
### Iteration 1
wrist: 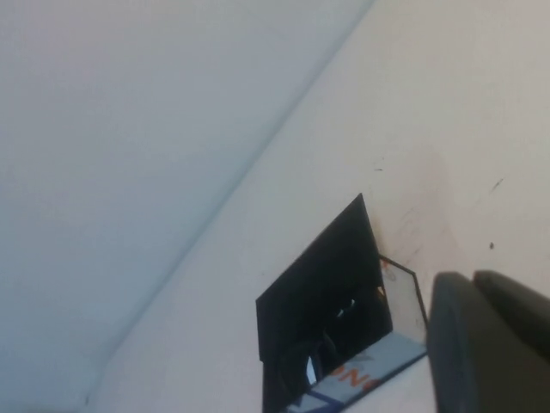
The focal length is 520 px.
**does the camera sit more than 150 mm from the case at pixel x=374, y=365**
yes


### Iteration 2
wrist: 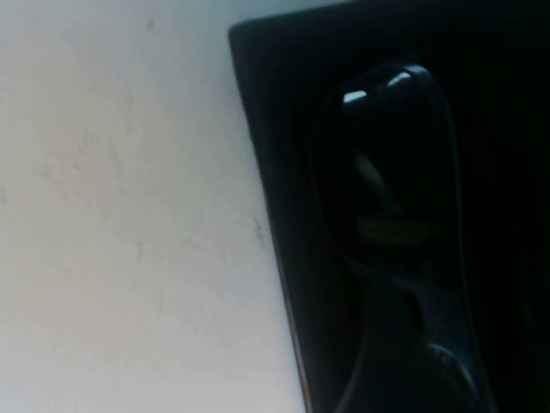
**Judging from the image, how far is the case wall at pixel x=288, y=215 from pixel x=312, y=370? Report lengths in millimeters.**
50

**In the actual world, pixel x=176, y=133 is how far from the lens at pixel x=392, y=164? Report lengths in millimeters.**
70

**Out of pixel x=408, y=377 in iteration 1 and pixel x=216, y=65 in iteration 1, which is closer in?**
pixel x=408, y=377 in iteration 1

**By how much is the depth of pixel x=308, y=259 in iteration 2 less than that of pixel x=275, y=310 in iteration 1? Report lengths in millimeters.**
325

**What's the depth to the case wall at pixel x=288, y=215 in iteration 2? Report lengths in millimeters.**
162

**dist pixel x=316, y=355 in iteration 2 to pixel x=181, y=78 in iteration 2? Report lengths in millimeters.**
99

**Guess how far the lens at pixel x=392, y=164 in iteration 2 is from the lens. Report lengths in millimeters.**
161

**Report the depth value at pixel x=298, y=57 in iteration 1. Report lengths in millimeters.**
776

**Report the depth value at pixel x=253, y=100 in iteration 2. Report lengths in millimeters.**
162

